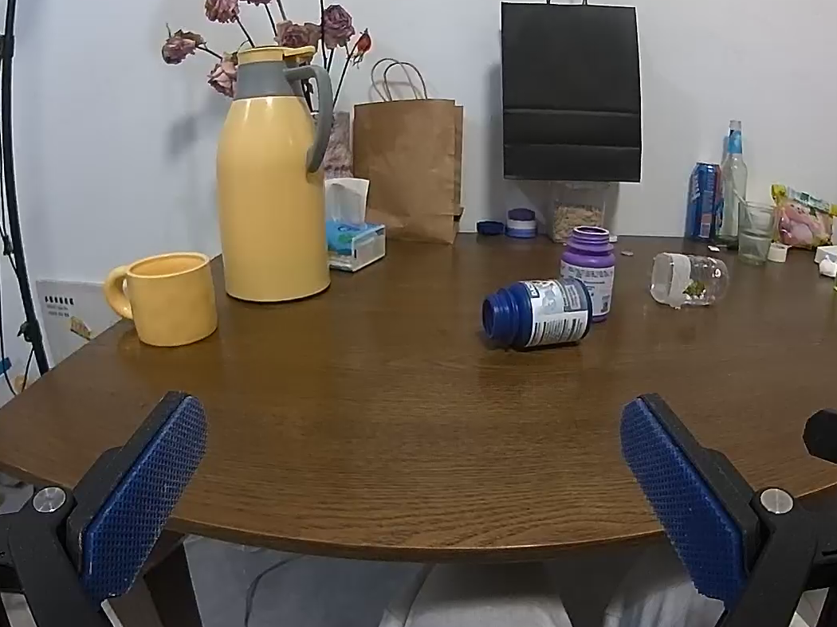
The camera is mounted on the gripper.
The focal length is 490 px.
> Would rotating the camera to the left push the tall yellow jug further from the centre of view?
no
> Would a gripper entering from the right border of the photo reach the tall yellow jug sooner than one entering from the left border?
no
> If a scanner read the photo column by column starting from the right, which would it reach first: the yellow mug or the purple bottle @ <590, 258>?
the purple bottle
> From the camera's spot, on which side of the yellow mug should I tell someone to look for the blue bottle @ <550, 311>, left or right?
right
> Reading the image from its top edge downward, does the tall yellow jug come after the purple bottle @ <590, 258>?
no
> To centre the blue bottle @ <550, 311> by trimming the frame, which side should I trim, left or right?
left
